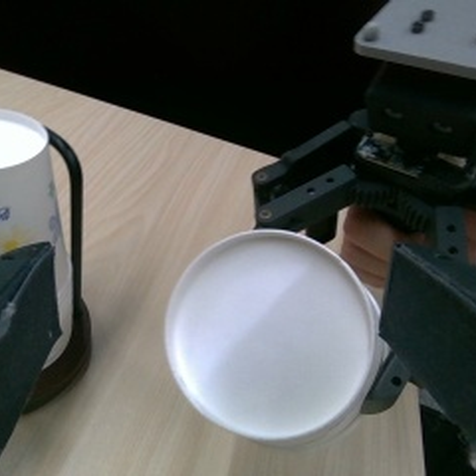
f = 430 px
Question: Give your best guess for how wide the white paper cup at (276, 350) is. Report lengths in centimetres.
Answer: roughly 5.5 cm

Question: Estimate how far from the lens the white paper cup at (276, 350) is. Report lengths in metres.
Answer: roughly 0.110 m

